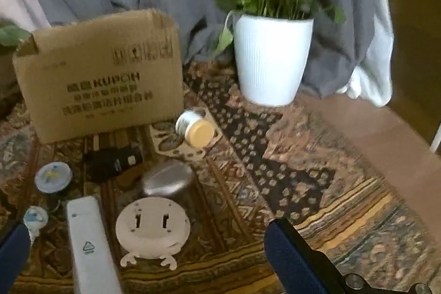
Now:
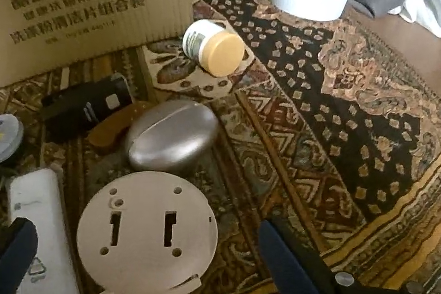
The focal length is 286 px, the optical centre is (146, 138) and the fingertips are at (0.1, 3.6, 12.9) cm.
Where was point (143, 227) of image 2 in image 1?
[152, 220]
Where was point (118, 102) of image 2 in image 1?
[135, 161]
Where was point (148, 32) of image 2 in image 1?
[153, 115]
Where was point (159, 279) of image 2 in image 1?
[160, 243]
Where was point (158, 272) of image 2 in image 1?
[160, 240]
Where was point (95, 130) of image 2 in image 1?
[120, 176]
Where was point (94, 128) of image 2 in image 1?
[120, 175]
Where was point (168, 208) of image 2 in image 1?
[165, 212]
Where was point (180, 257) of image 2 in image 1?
[171, 233]
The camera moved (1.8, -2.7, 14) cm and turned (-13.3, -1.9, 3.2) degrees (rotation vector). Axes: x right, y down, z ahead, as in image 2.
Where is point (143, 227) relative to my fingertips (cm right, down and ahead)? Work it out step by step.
Same point in image 1: (152, 220)
Lens distortion: small
Corrected for the turn = (152, 220) rotated by (13.3, 1.9, -3.2) degrees = (164, 151)
Disparity in y = 151 - 227 = -76 px
Pixels from centre = 151 - 138 = 13 px
Depth = (focal length · move down - pixels from centre · move ahead) / disparity = (286 · (-2.7) - 13 · 14) / (-76) = (-772.2 - 182) / (-76) = -954.2 / (-76) = 12.6 cm
Right of the camera ≈ -0.1 cm
Down from the camera ≈ 4.1 cm
From the fingertips = (right, down, depth) - fingertips = (-0.1, 4.1, 12.6) - (0.1, 3.6, 12.9) = (-0.2, 0.5, -0.3) cm
Would closing now pinch that exact spot? yes
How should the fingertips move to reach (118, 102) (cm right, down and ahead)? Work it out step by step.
Same point in image 1: (135, 161)
Lens distortion: small
Corrected for the turn = (135, 161) rotated by (13.3, 1.9, -3.2) degrees = (144, 95)
Disparity in x = 144 - 118 = 26 px
Pixels from centre = 144 - 146 = -2 px
Depth = (focal length · move right - pixels from centre · move ahead) / disparity = (286 · 1.8 - (-2) · 14) / 26 = (514.8 - (-28)) / 26 = 542.8 / 26 = 20.9 cm
Right of the camera = (x - centre x) · depth / focal length = (118 - 146) · 20.9 / 286 = -2.0 cm
Down from the camera = (y - centre y) · depth / focal length = (102 - 138) · 20.9 / 286 = -2.6 cm
From the fingertips = (right, down, depth) - fingertips = (-2.0, -2.6, 20.9) - (0.1, 3.6, 12.9) = (-2.1, -6.2, 8.0) cm
Would closing now pinch that exact spot? no
